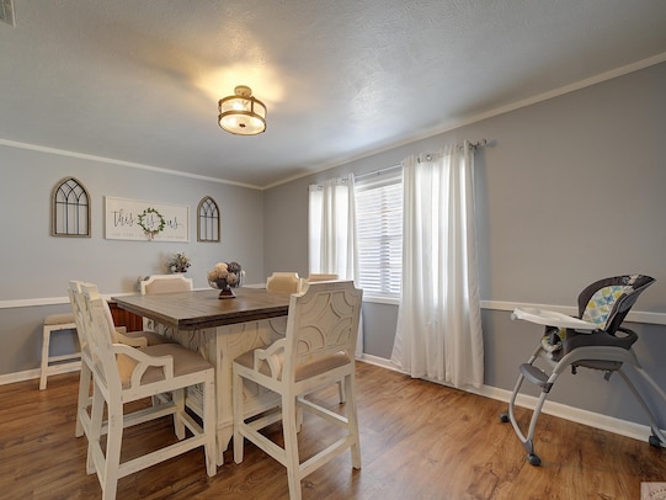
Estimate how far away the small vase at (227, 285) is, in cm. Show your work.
Edges: (208, 281), (241, 281)
Physical size ≈ 24.3 cm
Apparent size = 241 − 208 = 33 px
Focal length ≈ 310 px
Depth = focal length × physical size ÷ apparent size = 310 × 24.3 ÷ 33 = 228.3 cm
